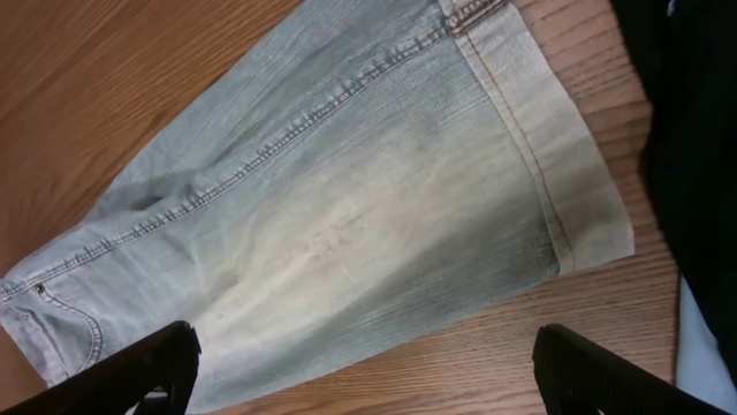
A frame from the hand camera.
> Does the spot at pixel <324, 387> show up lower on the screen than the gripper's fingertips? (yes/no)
yes
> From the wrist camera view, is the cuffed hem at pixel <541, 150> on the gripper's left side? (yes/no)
no
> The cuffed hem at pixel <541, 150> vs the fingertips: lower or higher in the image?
higher
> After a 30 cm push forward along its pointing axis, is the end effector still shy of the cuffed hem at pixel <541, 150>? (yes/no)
no
